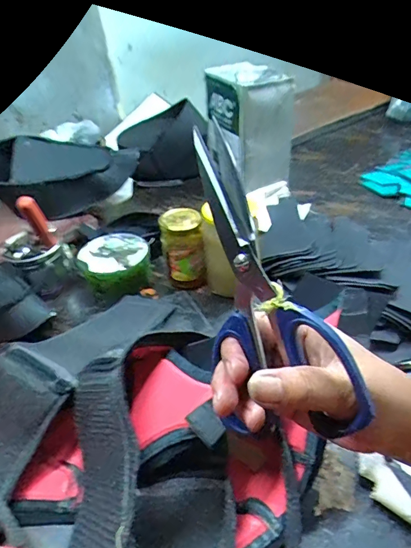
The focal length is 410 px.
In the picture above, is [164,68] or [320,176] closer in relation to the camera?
[320,176]

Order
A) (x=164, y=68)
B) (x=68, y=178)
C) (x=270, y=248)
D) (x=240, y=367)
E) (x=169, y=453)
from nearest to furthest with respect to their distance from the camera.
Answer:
(x=240, y=367), (x=169, y=453), (x=68, y=178), (x=270, y=248), (x=164, y=68)

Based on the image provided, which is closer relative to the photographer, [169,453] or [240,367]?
[240,367]

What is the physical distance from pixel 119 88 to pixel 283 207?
0.97 m

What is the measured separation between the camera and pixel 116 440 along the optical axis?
34.5cm

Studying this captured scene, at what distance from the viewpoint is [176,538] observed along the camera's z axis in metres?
0.34

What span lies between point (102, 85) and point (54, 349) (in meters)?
1.17

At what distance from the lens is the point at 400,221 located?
749 mm

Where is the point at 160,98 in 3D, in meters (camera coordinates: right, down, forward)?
(-0.153, -0.594, 1.399)

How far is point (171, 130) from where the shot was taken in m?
0.89

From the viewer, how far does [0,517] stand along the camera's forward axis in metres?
0.37

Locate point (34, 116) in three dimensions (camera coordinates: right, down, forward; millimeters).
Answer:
(-534, -492, 1297)

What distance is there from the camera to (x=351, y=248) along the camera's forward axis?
0.68 m

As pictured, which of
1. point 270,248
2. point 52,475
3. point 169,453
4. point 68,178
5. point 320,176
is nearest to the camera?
point 169,453

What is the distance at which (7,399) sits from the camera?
1.318 feet

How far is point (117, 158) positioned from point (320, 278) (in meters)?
0.39

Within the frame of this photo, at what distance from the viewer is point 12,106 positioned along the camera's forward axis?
1233 mm

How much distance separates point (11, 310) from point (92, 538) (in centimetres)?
30.4

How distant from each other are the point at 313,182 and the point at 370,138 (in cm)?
24.6

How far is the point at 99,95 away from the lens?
1.37 m

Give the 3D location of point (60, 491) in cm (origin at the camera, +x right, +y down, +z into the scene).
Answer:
(-13.7, 20.6, 39.3)

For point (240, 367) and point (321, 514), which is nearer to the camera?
point (240, 367)

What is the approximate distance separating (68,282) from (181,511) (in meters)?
0.40
